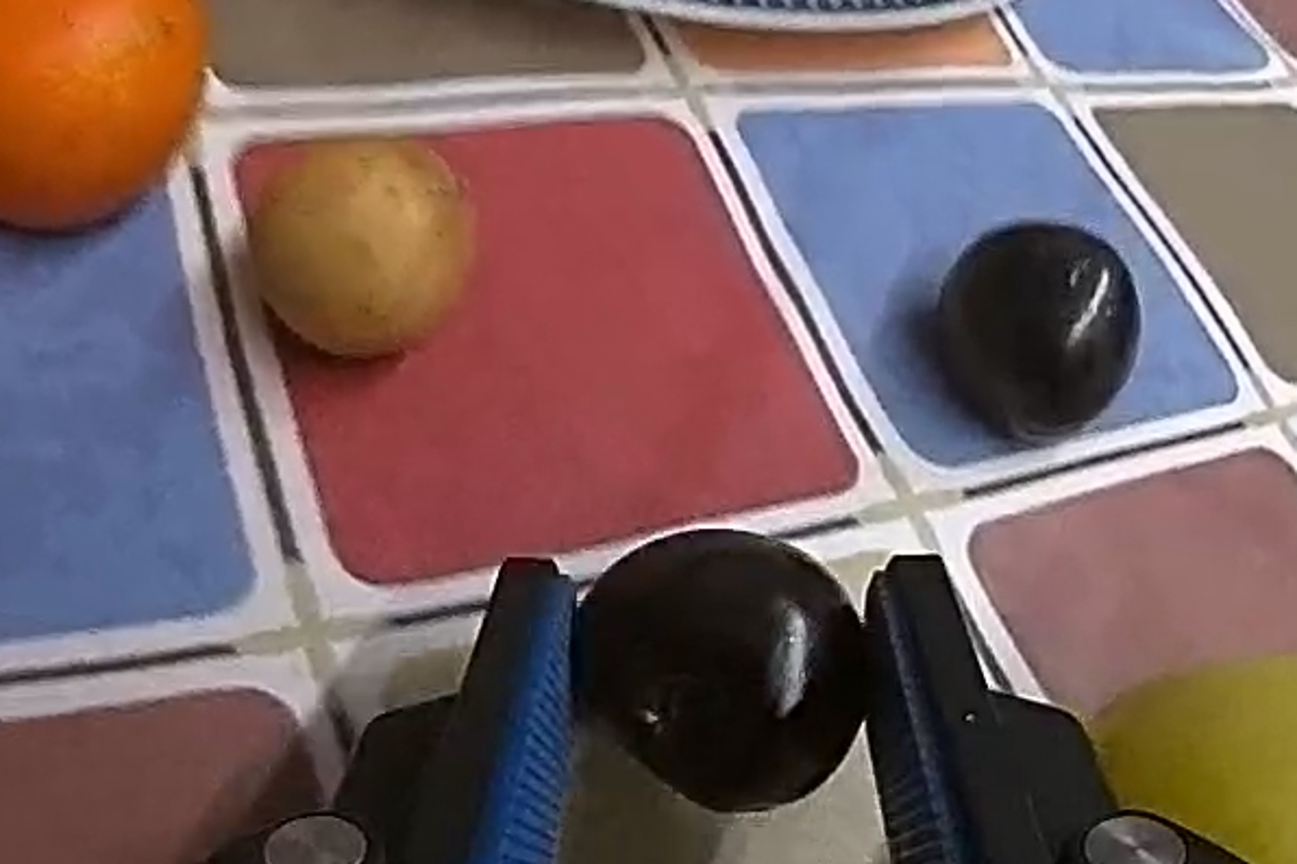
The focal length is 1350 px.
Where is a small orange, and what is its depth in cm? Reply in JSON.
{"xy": [51, 40], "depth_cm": 13.5}
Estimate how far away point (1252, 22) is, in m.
0.292
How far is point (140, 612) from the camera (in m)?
0.127
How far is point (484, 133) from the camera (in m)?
0.188
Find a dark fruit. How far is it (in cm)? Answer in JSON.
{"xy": [717, 647], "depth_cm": 11.4}
